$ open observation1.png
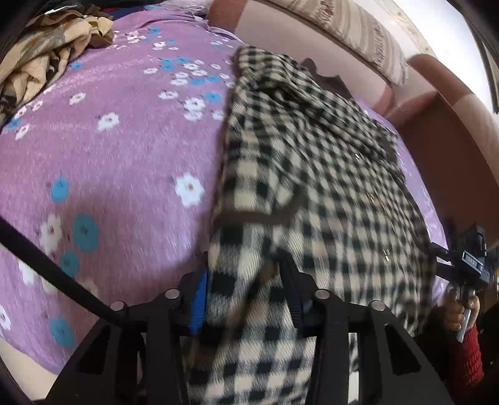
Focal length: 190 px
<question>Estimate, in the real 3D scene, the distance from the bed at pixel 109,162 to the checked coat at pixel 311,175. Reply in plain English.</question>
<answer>The distance is about 198 millimeters.</answer>
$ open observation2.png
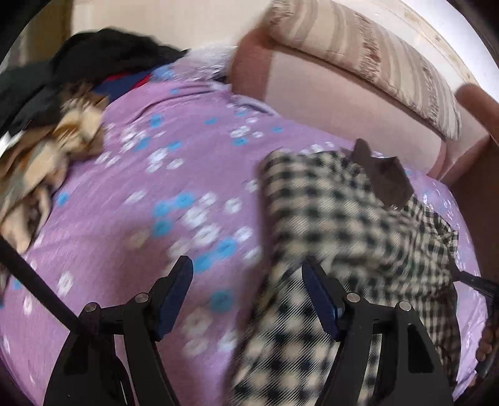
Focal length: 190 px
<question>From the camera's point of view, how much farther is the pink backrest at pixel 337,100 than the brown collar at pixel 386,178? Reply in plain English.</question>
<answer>About 81 millimeters.</answer>
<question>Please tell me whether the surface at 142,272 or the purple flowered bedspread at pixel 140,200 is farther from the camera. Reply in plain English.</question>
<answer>That's the purple flowered bedspread at pixel 140,200.</answer>
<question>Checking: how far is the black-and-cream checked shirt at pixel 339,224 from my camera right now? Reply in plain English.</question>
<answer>Around 217 millimeters.</answer>
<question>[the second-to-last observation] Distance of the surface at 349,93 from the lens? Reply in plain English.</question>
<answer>Close to 403 millimeters.</answer>
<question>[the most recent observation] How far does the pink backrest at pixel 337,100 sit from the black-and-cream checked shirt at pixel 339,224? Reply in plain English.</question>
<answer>Around 360 millimeters, point to point.</answer>
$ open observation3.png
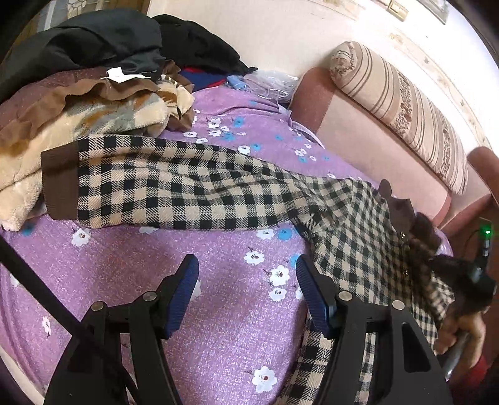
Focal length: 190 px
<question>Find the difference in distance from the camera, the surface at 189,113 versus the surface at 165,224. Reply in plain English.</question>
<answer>That's about 139 millimeters.</answer>
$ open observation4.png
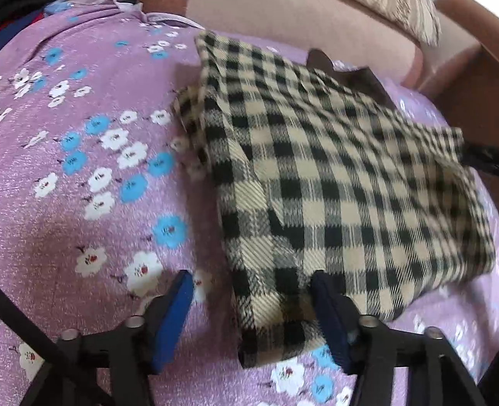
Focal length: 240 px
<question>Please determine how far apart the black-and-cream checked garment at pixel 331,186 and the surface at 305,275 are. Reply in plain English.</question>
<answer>Looks like 62 millimeters.</answer>
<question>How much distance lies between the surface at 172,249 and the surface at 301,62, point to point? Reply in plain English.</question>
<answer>~383 millimeters</answer>
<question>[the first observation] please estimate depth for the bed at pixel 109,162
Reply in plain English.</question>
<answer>I'd say 128 millimeters.</answer>
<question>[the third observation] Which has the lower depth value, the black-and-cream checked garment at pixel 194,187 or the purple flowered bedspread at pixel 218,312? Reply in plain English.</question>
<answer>The purple flowered bedspread is nearer.</answer>
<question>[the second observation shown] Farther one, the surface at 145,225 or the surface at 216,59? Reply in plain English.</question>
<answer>The surface at 216,59 is deeper.</answer>
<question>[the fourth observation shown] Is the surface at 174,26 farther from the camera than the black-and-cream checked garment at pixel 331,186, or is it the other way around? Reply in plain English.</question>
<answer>The surface at 174,26, it's more distant.</answer>
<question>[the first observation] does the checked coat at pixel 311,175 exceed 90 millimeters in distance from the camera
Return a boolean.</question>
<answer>True</answer>
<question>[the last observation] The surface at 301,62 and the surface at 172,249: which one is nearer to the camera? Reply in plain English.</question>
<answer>The surface at 172,249.</answer>
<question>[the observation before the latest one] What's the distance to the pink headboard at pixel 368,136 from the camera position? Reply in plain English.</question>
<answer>Roughly 483 millimeters from the viewpoint.</answer>
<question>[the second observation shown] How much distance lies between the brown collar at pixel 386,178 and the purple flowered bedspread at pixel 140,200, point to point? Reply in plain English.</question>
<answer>Just about 427 millimeters.</answer>
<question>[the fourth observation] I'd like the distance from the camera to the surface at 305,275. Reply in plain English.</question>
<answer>Roughly 124 millimeters.</answer>
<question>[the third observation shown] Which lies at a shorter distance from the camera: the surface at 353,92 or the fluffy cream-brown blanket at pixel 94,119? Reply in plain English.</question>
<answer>The closer one is the fluffy cream-brown blanket at pixel 94,119.</answer>
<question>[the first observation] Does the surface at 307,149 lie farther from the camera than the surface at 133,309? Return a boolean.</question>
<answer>True</answer>
